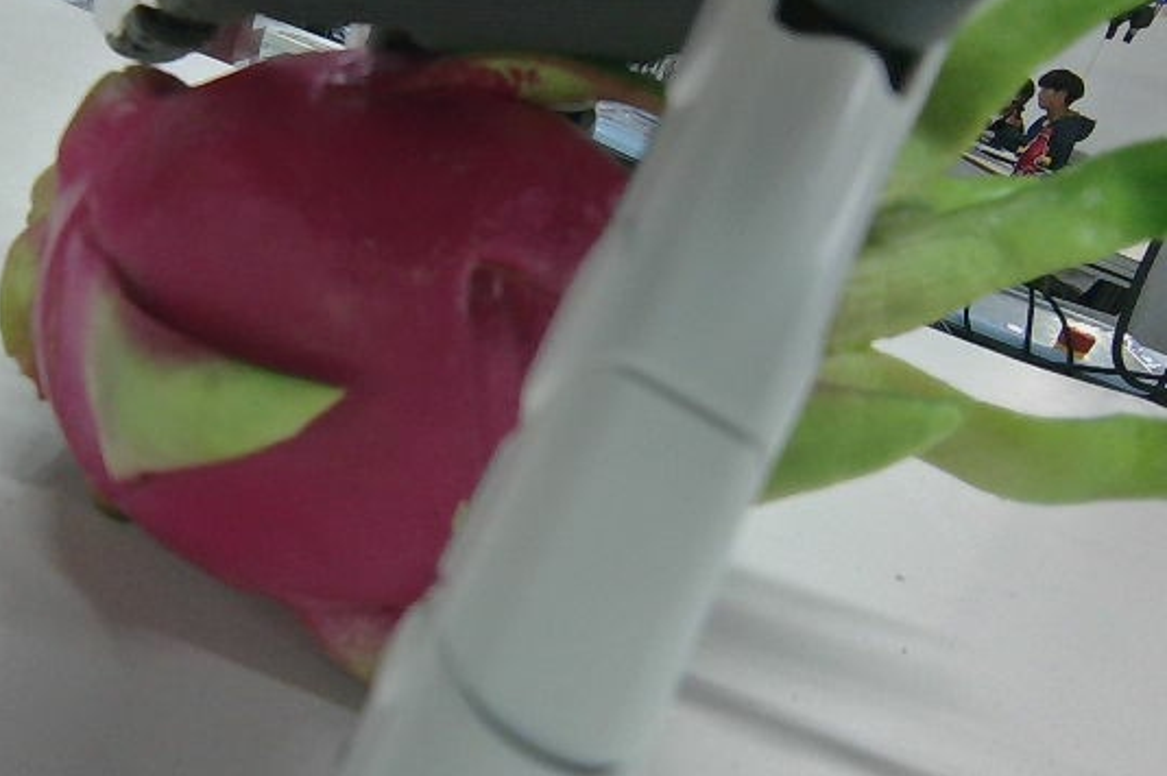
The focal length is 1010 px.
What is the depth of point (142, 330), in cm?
13.6
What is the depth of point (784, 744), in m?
0.203
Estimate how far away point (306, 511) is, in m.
0.137
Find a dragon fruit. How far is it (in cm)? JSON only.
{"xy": [286, 273], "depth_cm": 12.9}
